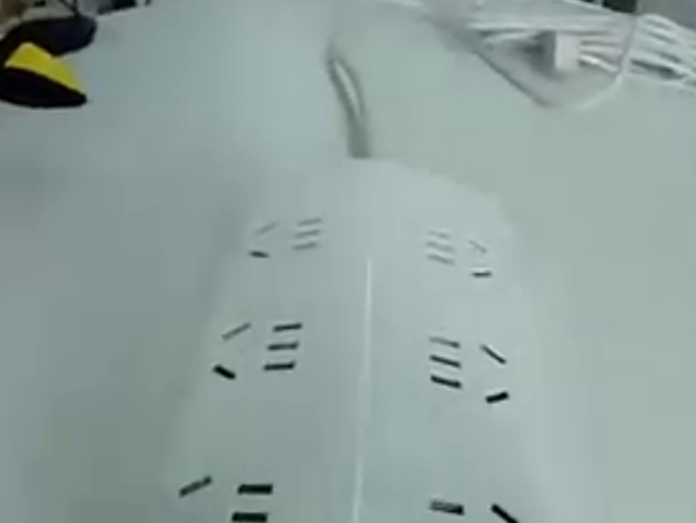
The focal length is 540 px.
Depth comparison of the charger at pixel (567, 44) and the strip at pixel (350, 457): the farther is the charger.
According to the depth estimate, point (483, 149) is 0.275 m from the camera.
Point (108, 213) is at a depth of 0.222 m.
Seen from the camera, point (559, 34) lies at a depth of 0.362 m.
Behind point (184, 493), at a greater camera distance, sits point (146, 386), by 0.030 m.
